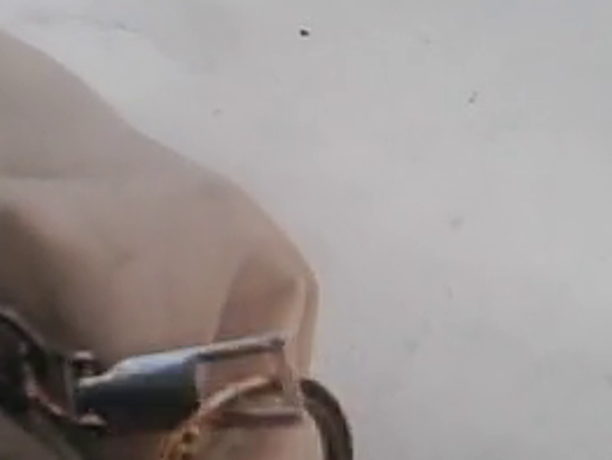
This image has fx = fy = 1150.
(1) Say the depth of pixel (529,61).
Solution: Around 0.366 m.
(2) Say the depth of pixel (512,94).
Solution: Around 0.356 m.
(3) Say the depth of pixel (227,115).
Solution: Around 0.335 m.
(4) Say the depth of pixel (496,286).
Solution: Around 0.306 m.
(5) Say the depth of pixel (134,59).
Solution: Around 0.346 m.
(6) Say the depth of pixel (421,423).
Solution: Around 0.275 m.
